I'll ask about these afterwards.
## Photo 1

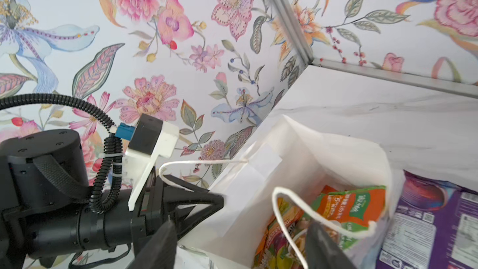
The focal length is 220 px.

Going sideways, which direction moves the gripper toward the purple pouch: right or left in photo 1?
right
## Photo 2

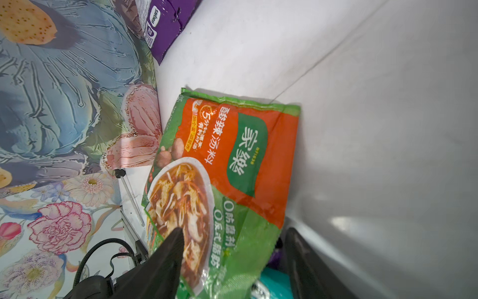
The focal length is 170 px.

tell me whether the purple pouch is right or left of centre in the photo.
left
